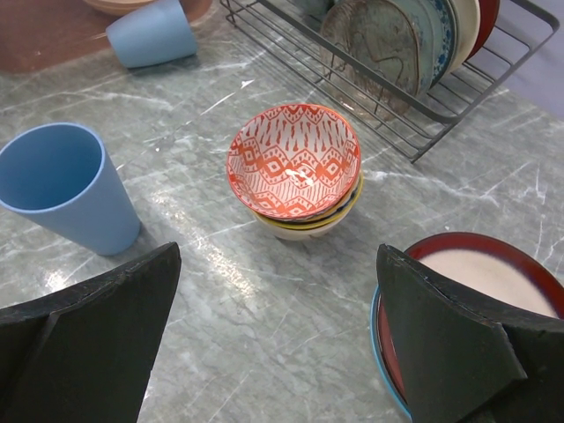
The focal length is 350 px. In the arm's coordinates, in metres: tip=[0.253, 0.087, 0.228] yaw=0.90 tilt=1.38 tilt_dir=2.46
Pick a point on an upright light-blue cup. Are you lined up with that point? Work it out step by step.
Upright light-blue cup: pixel (62, 185)
Where the gripper would land if lowered vertically: (275, 336)
Gap right in the image: about -0.209 m
Gap up in the image: about 0.122 m
Image right, in the arm's axes = (cos(yaw), sin(yaw)) = (cos(0.90), sin(0.90)) = (0.622, 0.783)
Image up, in the arm's axes = (-sin(yaw), cos(yaw)) = (-0.783, 0.622)
Move = gap right * image right + gap up * image up = -0.209 * (0.622, 0.783) + 0.122 * (-0.783, 0.622) = (-0.226, -0.088) m
Goal = tip + move = (0.253, 0.087) + (-0.226, -0.088) = (0.027, -0.001) m
Length of the move = sqrt((-0.226)^2 + (-0.088)^2) = 0.243 m
Lined up (within 0.02 m)? 0.243 >= 0.02, so no
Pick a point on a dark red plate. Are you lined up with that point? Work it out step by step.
Dark red plate: pixel (476, 274)
Where the gripper would land if lowered vertically: (275, 336)
Gap right in the image: about 0.217 m
Gap up in the image: about 0.065 m
Image right, in the arm's axes = (cos(yaw), sin(yaw)) = (cos(0.90), sin(0.90)) = (0.622, 0.783)
Image up, in the arm's axes = (-sin(yaw), cos(yaw)) = (-0.783, 0.622)
Move = gap right * image right + gap up * image up = 0.217 * (0.622, 0.783) + 0.065 * (-0.783, 0.622) = (0.084, 0.210) m
Goal = tip + move = (0.253, 0.087) + (0.084, 0.210) = (0.337, 0.297) m
Length of the move = sqrt(0.084^2 + 0.210^2) = 0.226 m
Lined up (within 0.02 m)? 0.226 >= 0.02, so no
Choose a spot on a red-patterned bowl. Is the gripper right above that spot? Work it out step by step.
Red-patterned bowl: pixel (293, 159)
Where the gripper would land if lowered vertically: (275, 336)
Gap right in the image: about 0.013 m
Gap up in the image: about 0.160 m
Image right, in the arm's axes = (cos(yaw), sin(yaw)) = (cos(0.90), sin(0.90)) = (0.622, 0.783)
Image up, in the arm's axes = (-sin(yaw), cos(yaw)) = (-0.783, 0.622)
Move = gap right * image right + gap up * image up = 0.013 * (0.622, 0.783) + 0.160 * (-0.783, 0.622) = (-0.117, 0.110) m
Goal = tip + move = (0.253, 0.087) + (-0.117, 0.110) = (0.136, 0.197) m
Length of the move = sqrt((-0.117)^2 + 0.110^2) = 0.161 m
Lined up (within 0.02 m)? 0.161 >= 0.02, so no
